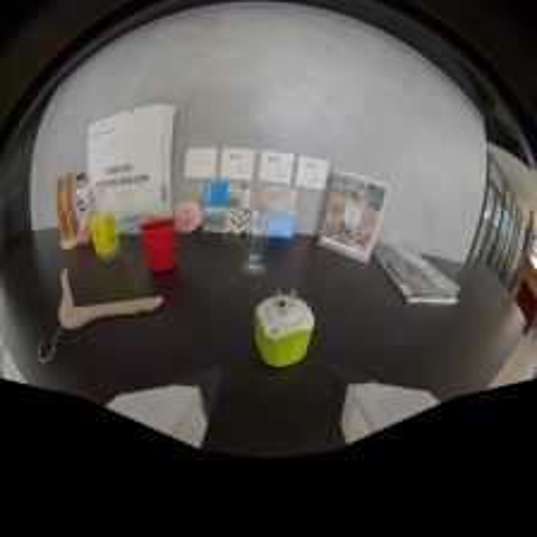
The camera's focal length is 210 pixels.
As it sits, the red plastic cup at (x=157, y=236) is 9.1cm tall.
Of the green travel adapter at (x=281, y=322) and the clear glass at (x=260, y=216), the clear glass is taller.
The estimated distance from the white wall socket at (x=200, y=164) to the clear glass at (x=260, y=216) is 28.3cm.
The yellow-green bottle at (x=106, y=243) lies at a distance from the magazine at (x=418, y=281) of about 76.6cm.
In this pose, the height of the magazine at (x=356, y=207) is 20.0cm.
